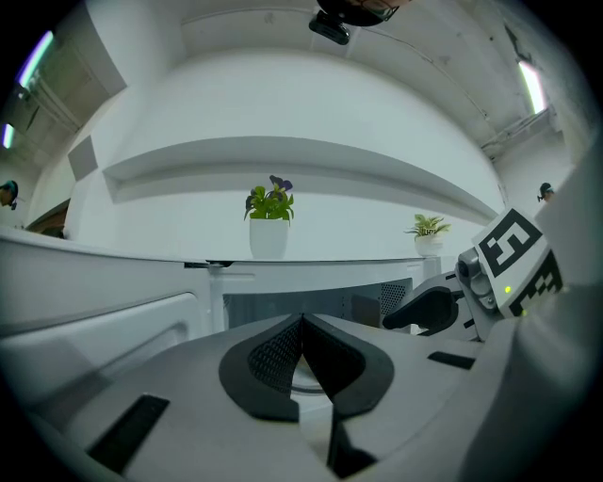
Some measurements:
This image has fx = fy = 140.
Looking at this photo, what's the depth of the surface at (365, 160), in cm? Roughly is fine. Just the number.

59

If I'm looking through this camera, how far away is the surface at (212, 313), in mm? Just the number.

115

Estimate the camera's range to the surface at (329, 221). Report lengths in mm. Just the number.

620

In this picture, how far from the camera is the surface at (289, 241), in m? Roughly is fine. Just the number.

0.58

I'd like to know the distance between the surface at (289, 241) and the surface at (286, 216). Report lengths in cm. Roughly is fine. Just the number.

33

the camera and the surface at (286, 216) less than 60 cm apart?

Yes

